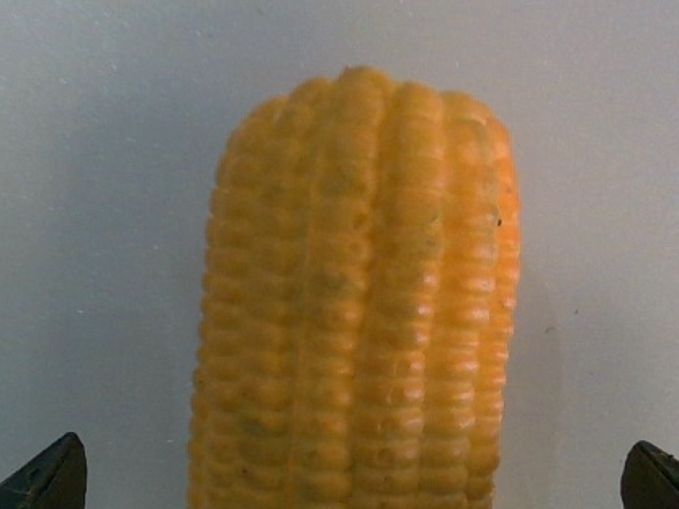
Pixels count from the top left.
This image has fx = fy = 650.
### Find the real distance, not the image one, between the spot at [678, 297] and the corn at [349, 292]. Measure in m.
roughly 0.088 m

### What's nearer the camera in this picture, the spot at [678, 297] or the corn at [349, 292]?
Looks like the corn at [349, 292].

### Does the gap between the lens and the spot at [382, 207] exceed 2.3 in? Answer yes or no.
yes

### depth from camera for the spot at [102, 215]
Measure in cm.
I'd say 13.5 cm.

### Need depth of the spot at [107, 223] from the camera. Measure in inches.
About 5.3 in.

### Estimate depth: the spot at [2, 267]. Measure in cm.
13.3 cm, roughly.

